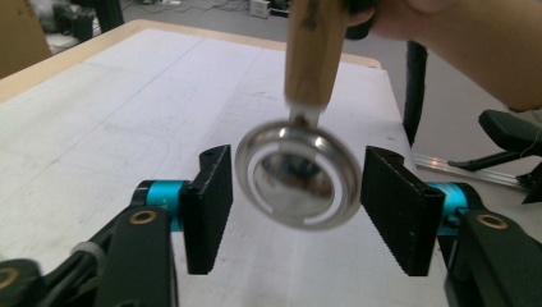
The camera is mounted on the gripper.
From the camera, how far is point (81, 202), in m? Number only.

0.242

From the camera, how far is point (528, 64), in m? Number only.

0.238

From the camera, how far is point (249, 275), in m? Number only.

0.210

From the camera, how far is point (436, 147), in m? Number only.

1.541

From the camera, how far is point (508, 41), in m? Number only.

0.228

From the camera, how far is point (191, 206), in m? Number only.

0.074

